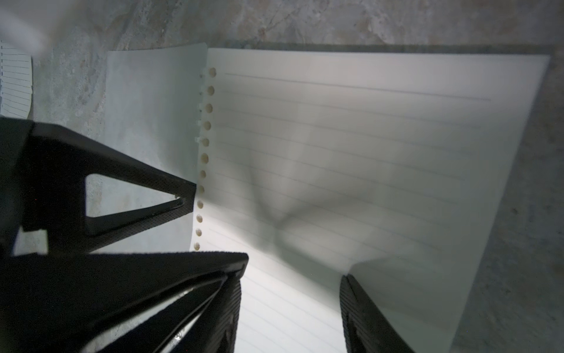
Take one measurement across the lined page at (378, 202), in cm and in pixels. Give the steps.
Real span ≈ 16.5 cm
Opposite edges: (196, 199), (497, 205)
Span in pixels = √((497 - 196)² + (205 - 199)²) = 301 px
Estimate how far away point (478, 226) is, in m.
0.082
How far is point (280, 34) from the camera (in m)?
0.111
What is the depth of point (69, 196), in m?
0.095
